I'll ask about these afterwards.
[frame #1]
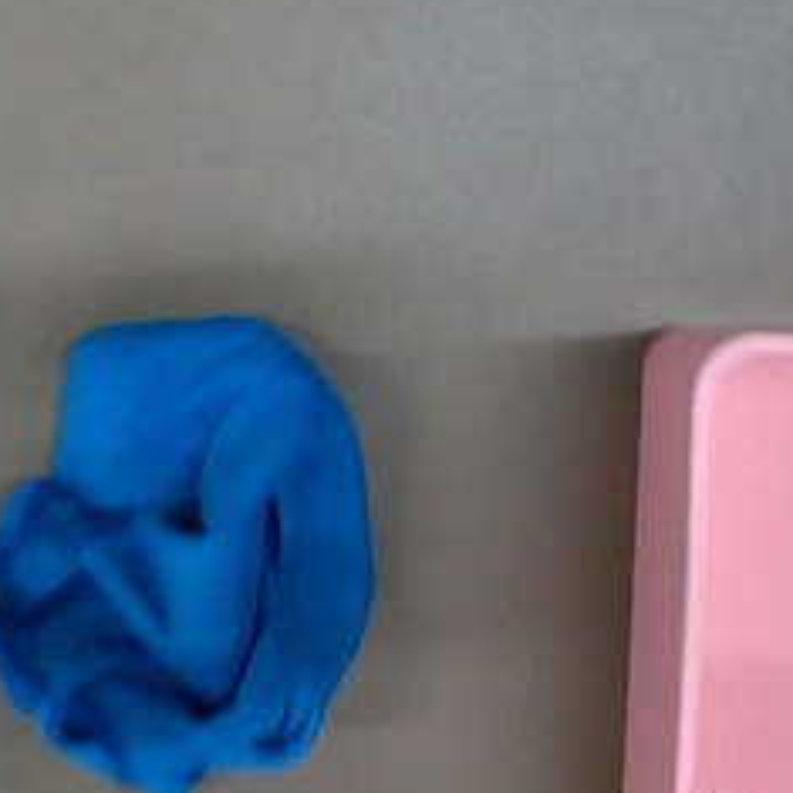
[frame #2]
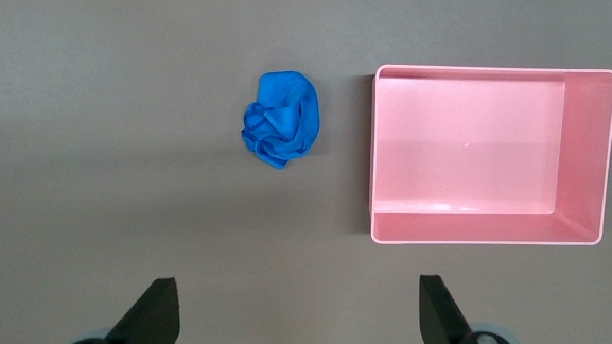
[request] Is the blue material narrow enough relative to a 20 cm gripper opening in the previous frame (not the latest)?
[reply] Yes.
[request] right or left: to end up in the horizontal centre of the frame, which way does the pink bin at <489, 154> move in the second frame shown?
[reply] left
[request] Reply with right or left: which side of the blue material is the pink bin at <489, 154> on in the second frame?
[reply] right
